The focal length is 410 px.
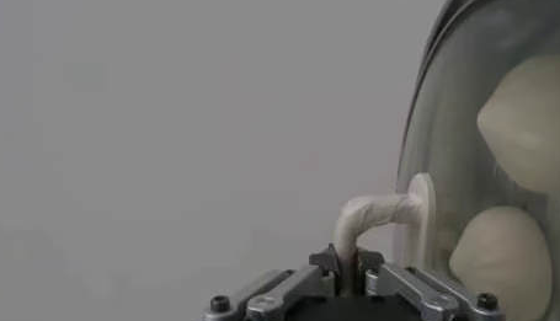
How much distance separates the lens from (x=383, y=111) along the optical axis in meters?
0.514

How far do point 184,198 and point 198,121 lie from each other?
9.7 cm

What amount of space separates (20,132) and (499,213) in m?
0.522

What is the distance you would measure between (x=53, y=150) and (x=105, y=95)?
3.47 inches

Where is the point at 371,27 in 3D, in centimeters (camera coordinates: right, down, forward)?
(12.1, -17.5, 52.8)

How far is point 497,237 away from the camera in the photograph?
0.833 feet

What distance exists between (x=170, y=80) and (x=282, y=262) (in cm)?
26.4

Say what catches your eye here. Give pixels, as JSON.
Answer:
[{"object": "glass", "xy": [454, 95]}]

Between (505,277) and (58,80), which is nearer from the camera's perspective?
(505,277)

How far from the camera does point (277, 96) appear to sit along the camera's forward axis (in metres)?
0.519

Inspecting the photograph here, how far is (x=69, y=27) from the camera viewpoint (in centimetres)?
52.6

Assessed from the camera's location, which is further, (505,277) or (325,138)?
(325,138)

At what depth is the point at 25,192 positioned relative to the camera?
503 millimetres

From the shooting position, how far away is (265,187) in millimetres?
505

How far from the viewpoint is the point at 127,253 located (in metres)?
0.492

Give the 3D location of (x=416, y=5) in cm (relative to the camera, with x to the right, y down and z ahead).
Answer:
(18.3, -20.7, 52.9)

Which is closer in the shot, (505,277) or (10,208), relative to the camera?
(505,277)

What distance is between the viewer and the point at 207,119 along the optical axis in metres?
0.516
